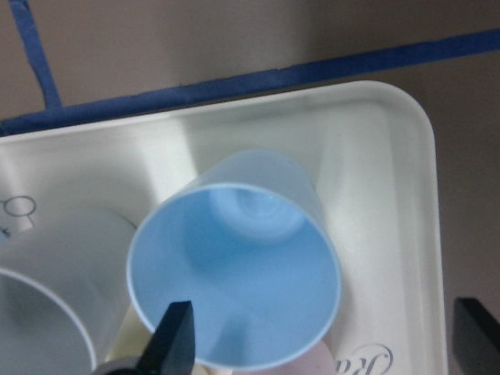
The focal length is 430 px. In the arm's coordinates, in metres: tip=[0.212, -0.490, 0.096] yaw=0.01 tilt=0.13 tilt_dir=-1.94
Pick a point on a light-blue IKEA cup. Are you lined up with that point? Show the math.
Light-blue IKEA cup: pixel (237, 245)
Spot straight below the gripper: (320, 308)
Offset right in the image ≈ -0.043 m
Offset up in the image ≈ -0.004 m
Image right, in the arm's axes = (cos(yaw), sin(yaw)) = (cos(0.01), sin(0.01)) = (1.000, 0.010)
Image up, in the arm's axes = (-sin(yaw), cos(yaw)) = (-0.010, 1.000)
Move = offset right × image right + offset up × image up = -0.043 × (1.000, 0.010) + (-0.004) × (-0.010, 1.000) = (-0.043, -0.004) m
New position = tip + move = (0.212, -0.490) + (-0.043, -0.004) = (0.169, -0.494) m
Distance to move = √((-0.043)² + (-0.004)²) = 0.043 m
Lined up (within 0.02 m)? 0.043 ≥ 0.02, so no
